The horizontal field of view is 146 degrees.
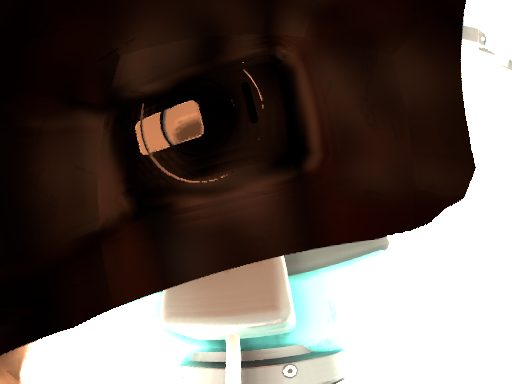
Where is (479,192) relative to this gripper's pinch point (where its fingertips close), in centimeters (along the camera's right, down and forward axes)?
(144.6, 2.4, 55.0)

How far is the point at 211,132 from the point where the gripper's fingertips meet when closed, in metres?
0.099

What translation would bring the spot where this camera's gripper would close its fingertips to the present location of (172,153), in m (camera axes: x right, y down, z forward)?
(-0.018, 0.008, -0.097)

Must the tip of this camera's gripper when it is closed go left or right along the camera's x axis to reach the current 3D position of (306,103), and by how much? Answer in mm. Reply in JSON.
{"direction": "right", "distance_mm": 24}

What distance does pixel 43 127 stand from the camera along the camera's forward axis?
0.028 m

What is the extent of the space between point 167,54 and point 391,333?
302.3cm

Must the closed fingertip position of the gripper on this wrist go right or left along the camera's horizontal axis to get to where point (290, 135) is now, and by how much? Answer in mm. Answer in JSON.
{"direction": "right", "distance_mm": 20}

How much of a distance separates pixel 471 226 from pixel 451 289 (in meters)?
0.563

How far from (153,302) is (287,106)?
8.3 centimetres

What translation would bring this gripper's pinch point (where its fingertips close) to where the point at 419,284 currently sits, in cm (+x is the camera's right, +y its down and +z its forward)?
(159.0, 91.5, 118.1)

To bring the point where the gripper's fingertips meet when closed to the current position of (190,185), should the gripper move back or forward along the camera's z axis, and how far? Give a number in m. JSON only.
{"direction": "back", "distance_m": 0.095}

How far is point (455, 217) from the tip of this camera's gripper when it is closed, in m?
1.687

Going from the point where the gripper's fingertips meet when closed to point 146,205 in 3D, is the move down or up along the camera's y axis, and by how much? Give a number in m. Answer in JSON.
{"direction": "down", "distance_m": 0.025}

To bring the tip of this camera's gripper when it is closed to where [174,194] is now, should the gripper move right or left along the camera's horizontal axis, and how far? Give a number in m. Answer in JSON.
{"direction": "left", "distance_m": 0.017}

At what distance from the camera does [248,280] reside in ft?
0.134

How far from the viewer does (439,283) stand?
1.068m

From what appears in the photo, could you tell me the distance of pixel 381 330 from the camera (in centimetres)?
4.1

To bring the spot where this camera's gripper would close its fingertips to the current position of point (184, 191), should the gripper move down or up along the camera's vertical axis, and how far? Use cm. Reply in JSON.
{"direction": "down", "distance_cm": 2.0}

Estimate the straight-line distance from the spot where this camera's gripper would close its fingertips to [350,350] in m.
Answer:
3.000

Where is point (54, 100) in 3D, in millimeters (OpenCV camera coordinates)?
(-50, -23, 28)
